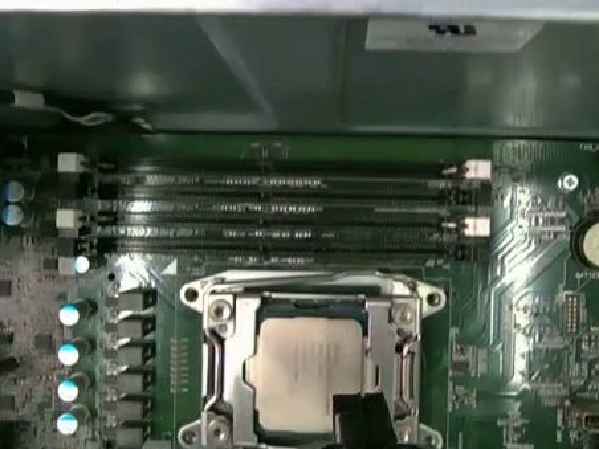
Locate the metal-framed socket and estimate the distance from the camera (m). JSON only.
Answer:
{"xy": [216, 345], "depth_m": 0.203}

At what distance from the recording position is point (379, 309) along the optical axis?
0.20 m

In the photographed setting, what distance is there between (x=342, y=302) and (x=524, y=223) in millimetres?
77

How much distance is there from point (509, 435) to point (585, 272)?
70 mm

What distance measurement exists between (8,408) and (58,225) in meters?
0.08

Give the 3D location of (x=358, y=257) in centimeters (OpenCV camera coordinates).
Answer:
(2.3, 1.3, 20.3)

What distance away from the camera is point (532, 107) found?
0.15 meters

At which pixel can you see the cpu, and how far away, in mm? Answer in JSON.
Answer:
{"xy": [304, 374], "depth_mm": 199}

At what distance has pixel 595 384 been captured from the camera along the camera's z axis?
200 mm

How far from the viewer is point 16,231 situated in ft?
0.70

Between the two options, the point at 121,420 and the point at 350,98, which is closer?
the point at 350,98

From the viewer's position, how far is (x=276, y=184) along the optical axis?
20.4 cm

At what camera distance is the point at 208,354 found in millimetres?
203

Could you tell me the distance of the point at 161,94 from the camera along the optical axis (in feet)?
0.51

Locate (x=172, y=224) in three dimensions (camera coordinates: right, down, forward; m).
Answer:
(-0.049, 0.000, 0.207)

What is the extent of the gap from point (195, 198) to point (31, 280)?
0.07 m

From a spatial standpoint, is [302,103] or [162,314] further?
[162,314]

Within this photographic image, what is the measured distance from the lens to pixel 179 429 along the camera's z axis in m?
0.21
